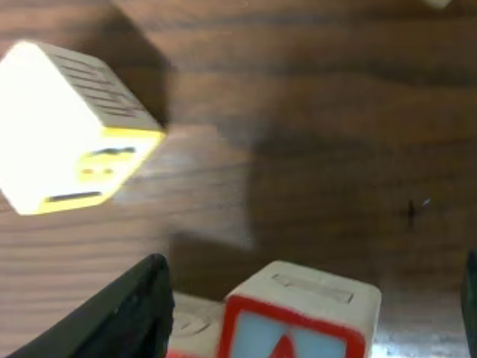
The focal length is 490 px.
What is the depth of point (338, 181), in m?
0.125
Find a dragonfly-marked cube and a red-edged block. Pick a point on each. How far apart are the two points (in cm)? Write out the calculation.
Dragonfly-marked cube: pixel (59, 132), depth ≈ 11.0 cm
Red-edged block: pixel (301, 316), depth ≈ 9.5 cm
Offset across the image ≈ 6.6 cm
Depth offset = 11.0 - 9.5 = 1.5 cm
Total distance = √(offset across the image² + depth offset²) = √(6.6² + 1.5²) = 6.8 cm
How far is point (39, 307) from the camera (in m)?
0.142
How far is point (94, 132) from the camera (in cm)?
10.8
